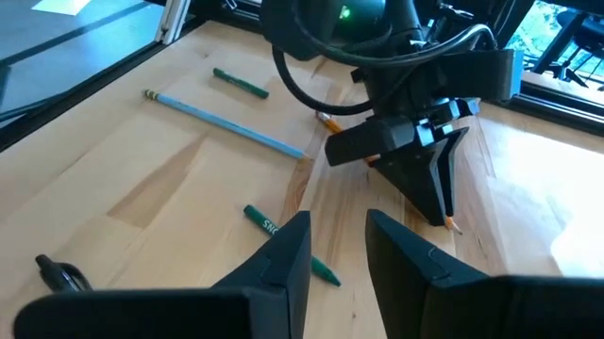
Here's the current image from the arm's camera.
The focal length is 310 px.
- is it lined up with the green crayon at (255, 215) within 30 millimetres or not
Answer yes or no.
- no
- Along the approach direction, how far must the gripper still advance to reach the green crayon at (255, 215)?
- About 105 millimetres.
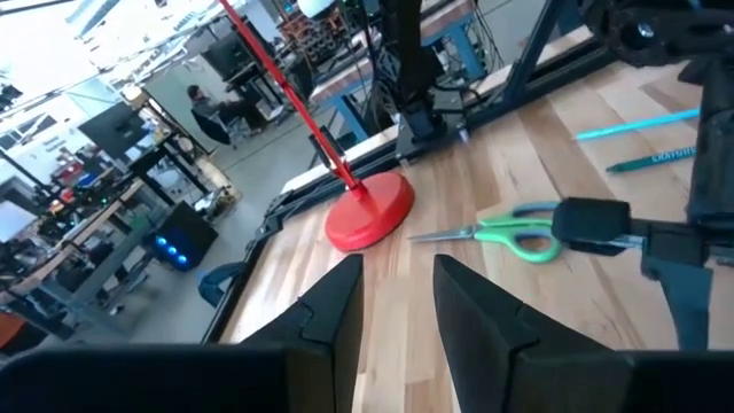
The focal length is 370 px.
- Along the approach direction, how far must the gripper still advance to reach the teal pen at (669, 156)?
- About 251 millimetres.
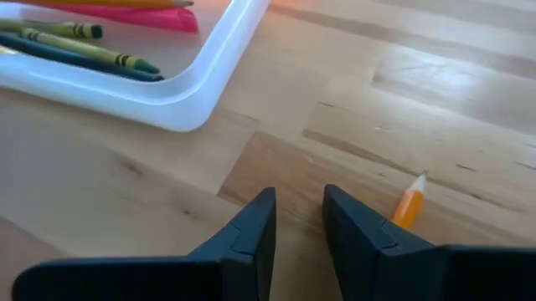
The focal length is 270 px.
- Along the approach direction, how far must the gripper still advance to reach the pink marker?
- About 81 millimetres.
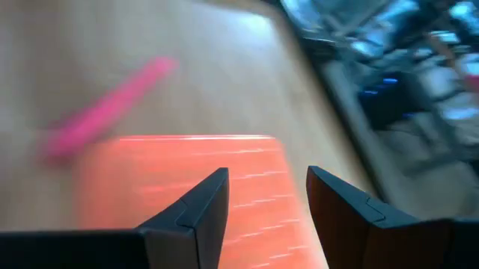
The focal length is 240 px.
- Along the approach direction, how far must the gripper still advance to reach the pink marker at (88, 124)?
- About 64 millimetres.
